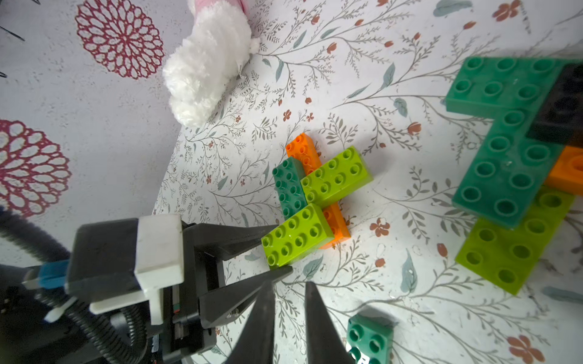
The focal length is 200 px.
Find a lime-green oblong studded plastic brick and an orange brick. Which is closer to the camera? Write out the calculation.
Lime-green oblong studded plastic brick: pixel (343, 175), depth ≈ 19.0 cm
Orange brick: pixel (300, 149), depth ≈ 24.5 cm
Comparison: 19.0 < 24.5
Closer: lime-green oblong studded plastic brick
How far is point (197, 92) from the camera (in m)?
0.31
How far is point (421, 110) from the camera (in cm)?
19.5
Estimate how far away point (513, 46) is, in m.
0.16
